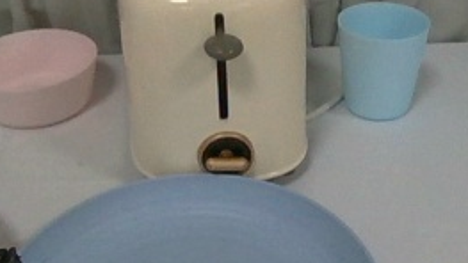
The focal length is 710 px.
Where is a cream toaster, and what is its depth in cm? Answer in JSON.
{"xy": [212, 32], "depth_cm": 46.3}
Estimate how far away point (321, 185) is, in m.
0.545
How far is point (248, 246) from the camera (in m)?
0.477
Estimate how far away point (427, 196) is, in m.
0.530
